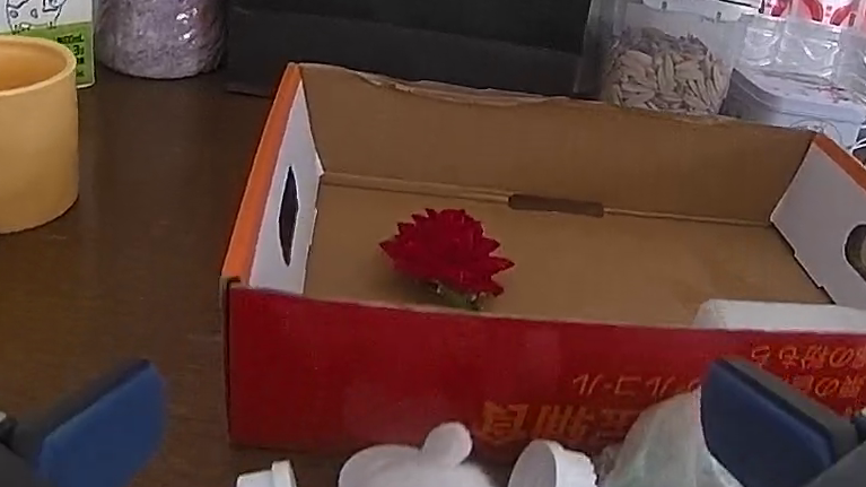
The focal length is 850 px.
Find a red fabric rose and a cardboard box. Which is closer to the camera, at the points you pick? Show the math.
Red fabric rose: pixel (442, 248), depth ≈ 38.7 cm
Cardboard box: pixel (623, 216), depth ≈ 50.5 cm
Comparison: 38.7 < 50.5
Closer: red fabric rose
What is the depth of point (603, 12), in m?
0.616
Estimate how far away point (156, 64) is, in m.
0.612
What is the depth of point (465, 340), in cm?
27.0
